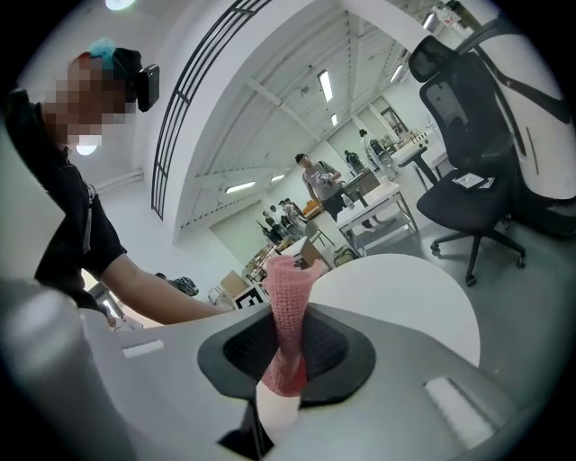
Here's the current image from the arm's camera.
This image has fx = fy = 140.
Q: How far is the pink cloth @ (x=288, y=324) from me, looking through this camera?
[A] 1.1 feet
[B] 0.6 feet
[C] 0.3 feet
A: [C]
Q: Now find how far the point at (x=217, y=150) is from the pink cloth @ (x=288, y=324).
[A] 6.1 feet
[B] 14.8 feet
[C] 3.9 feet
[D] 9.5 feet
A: [D]
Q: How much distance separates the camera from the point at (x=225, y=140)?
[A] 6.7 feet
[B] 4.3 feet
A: [A]
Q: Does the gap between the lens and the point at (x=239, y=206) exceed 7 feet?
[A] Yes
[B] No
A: [A]
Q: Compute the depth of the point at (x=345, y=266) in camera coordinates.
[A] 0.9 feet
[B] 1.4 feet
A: [B]
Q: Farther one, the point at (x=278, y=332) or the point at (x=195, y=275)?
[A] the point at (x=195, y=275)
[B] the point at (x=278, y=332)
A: [A]
